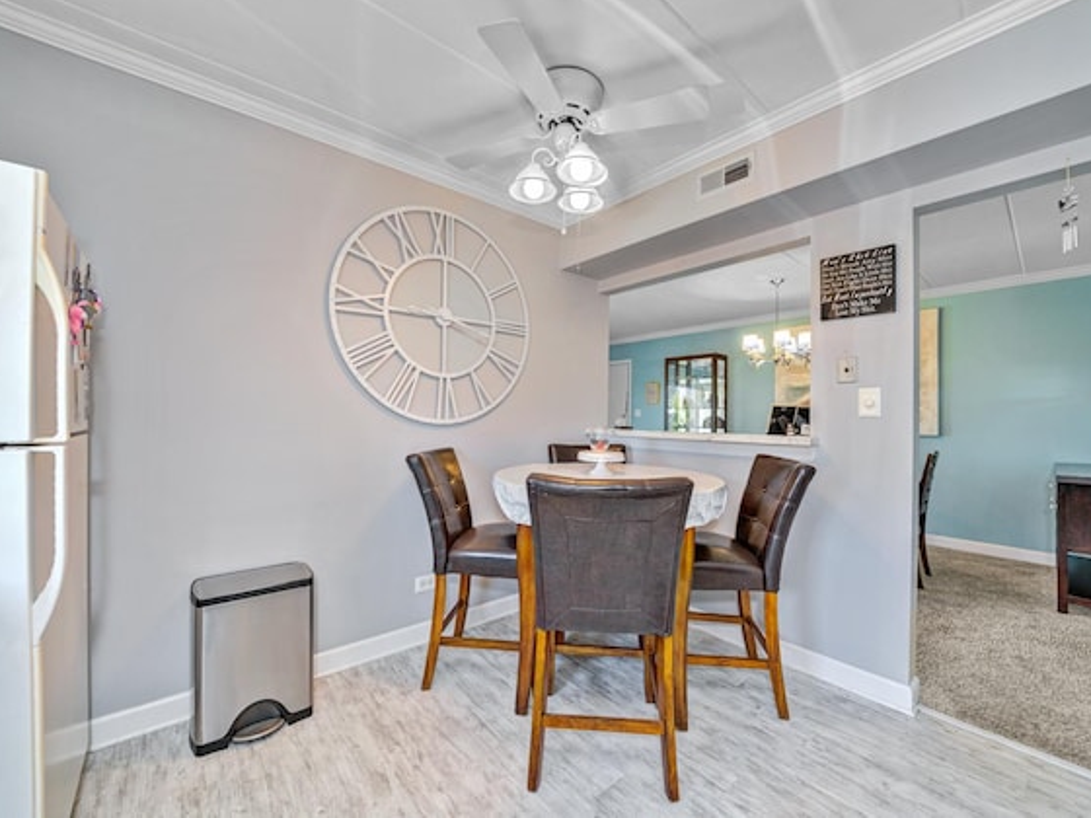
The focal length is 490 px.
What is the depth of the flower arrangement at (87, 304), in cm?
146.8
